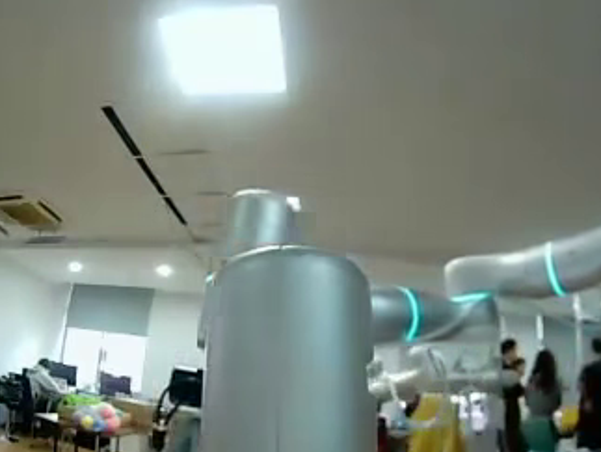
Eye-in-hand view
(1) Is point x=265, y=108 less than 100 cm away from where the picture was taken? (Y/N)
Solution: N
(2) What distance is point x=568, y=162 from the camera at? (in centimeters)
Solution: Around 241 cm.
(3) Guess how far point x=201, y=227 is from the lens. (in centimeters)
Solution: Roughly 393 cm from the viewpoint.
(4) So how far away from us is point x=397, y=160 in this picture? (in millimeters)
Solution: About 2752 mm.
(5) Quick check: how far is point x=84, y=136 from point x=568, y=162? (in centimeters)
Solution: ~352 cm
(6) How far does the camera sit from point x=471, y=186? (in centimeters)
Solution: Estimated at 291 cm.
